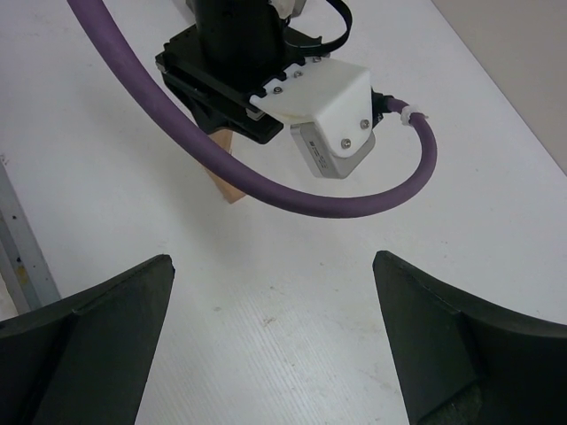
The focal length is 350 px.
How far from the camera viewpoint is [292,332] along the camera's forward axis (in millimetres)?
355

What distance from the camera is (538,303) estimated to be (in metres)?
0.451

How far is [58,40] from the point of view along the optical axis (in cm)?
39.7

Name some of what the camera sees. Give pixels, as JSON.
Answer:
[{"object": "purple cable", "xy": [292, 199]}]

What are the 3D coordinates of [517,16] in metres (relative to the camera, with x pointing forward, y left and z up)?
(0.518, -0.348, 0.297)

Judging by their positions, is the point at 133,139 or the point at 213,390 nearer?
the point at 213,390

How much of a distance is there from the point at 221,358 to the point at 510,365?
0.308 m

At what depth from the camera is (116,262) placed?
33.4cm

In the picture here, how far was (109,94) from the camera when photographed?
39.1cm

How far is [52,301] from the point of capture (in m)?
0.309

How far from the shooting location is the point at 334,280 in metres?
0.386

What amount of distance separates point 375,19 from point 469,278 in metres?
0.424

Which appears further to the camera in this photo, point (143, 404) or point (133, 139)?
point (133, 139)

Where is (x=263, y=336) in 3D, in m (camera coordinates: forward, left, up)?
(0.346, 0.021, -0.121)

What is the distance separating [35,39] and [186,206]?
259 millimetres

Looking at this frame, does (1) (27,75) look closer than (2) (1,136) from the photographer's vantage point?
No

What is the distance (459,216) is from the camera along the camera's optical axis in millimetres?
465

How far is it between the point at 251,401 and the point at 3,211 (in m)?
0.291
